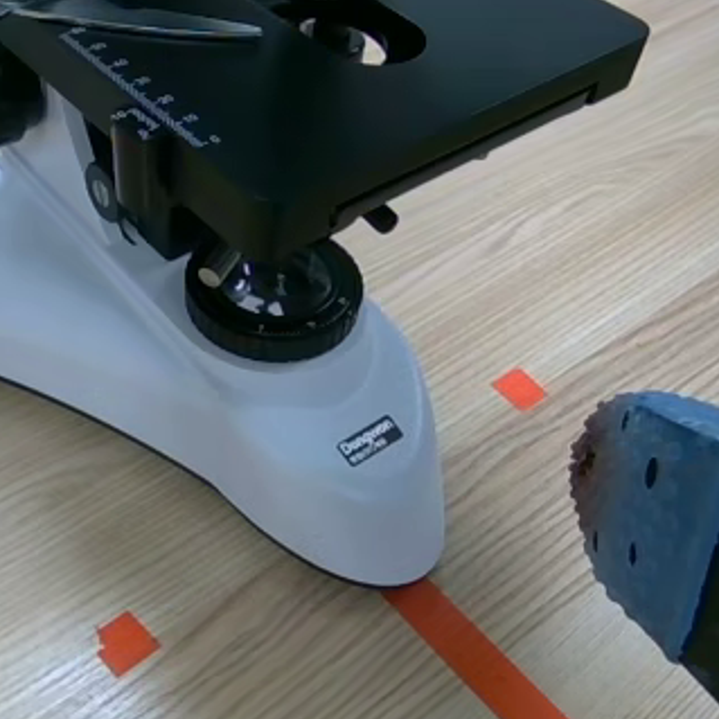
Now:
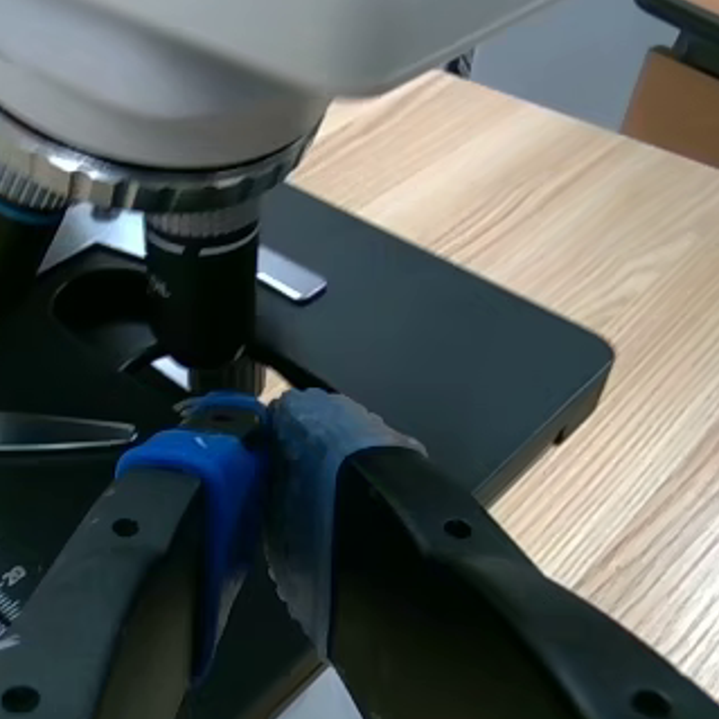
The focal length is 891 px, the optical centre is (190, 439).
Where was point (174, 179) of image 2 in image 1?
out of view
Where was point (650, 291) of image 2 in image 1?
out of view
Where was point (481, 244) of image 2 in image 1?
hidden
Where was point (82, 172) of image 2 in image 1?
out of view
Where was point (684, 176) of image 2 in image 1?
out of view
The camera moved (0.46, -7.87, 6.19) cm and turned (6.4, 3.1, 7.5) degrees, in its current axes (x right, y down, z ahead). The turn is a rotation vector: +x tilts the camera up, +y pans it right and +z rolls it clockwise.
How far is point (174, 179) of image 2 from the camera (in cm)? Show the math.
Match in image 1: out of view, so can't triangulate
Depth by eye ≈ 13.5 cm
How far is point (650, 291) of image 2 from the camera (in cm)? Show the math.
Match in image 1: out of view, so can't triangulate
Depth by eye ≈ 50.4 cm
